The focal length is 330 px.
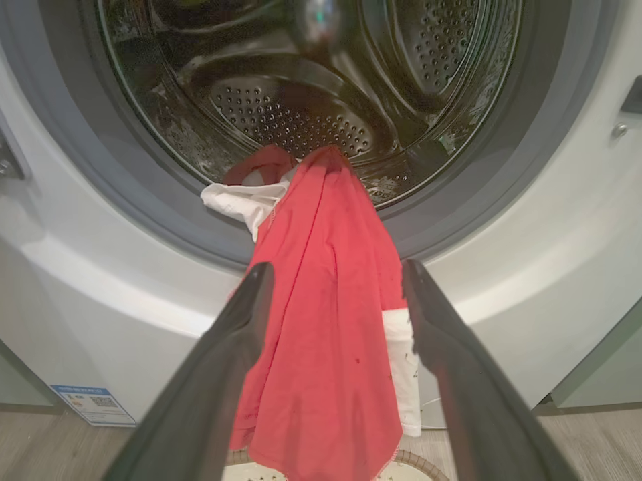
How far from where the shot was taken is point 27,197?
0.24 m

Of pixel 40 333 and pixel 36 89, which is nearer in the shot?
pixel 36 89

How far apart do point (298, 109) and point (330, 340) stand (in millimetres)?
433

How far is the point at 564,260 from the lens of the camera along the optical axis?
244 millimetres

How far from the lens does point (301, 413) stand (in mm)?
277

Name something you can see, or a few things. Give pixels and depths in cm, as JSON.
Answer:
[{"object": "grey seal", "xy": [142, 201], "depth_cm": 24.0}, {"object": "shirt", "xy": [322, 301], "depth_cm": 25.5}, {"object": "steel drum", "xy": [295, 101], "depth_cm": 55.1}]

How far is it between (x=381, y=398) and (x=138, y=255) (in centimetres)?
22.1

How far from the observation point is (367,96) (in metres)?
0.54

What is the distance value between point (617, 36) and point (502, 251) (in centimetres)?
15.8

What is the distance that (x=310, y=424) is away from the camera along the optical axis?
27.8 centimetres

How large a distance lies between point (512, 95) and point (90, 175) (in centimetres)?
28.4

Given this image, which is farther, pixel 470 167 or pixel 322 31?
pixel 322 31

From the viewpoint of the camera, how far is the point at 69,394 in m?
0.41

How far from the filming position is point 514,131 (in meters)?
0.20

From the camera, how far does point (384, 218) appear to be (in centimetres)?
29.5

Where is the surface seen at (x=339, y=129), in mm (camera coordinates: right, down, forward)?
(33, -197, 582)

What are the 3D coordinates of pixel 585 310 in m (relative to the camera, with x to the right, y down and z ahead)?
(0.237, 0.063, 0.275)
